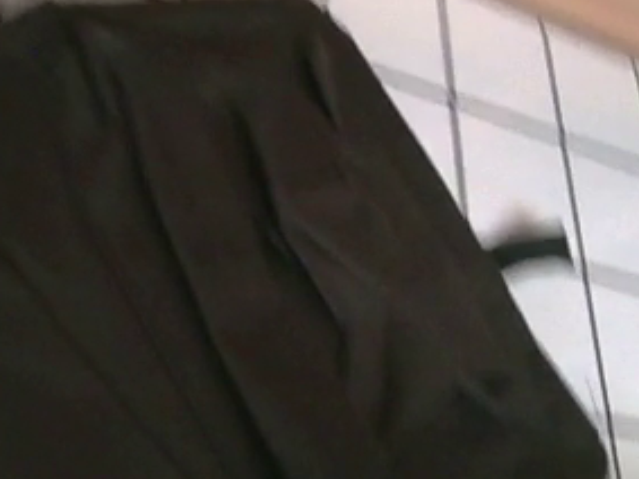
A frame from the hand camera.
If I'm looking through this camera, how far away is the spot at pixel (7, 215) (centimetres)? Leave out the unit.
32.8
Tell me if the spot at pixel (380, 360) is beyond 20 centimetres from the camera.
yep
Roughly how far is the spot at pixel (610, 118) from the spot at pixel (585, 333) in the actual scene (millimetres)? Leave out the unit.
190
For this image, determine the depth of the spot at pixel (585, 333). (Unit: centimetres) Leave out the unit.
58.5
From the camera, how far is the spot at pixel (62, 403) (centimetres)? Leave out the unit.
32.1
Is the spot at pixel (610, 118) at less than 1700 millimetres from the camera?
yep
